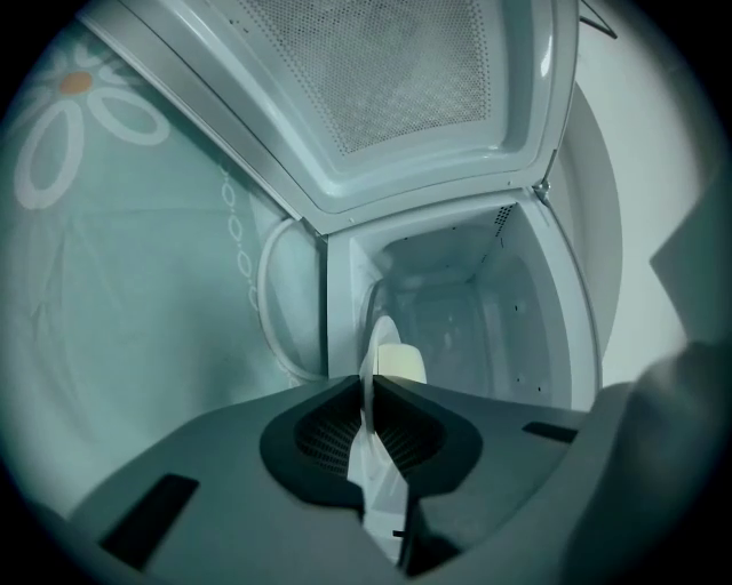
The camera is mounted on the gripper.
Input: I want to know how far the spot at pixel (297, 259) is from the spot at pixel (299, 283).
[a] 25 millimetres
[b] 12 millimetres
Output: a
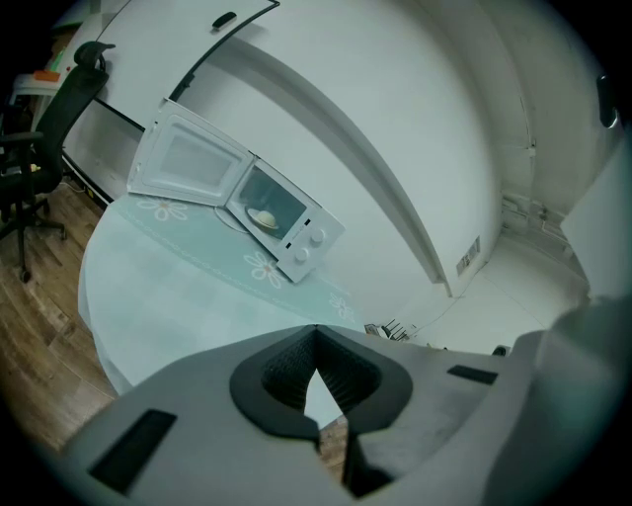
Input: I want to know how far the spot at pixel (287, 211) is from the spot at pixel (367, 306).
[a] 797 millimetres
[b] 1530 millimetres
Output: b
